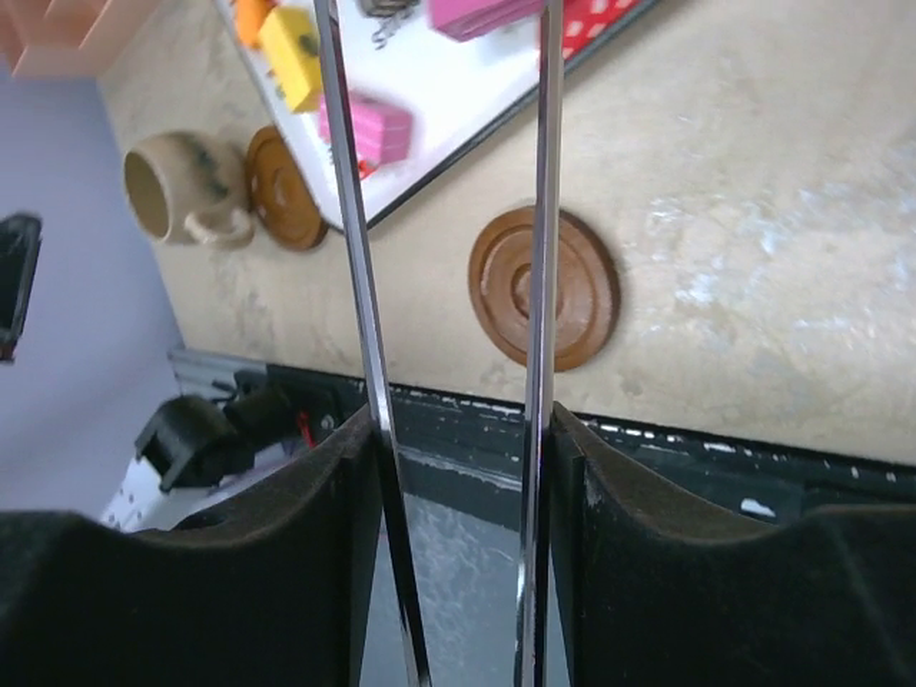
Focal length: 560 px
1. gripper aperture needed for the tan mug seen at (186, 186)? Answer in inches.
4.5 in.
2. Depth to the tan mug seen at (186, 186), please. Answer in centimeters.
47.7 cm.
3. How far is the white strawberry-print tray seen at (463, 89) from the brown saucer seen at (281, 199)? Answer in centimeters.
23.1 cm.
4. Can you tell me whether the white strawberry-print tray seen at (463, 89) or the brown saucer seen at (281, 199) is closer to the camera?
The white strawberry-print tray.
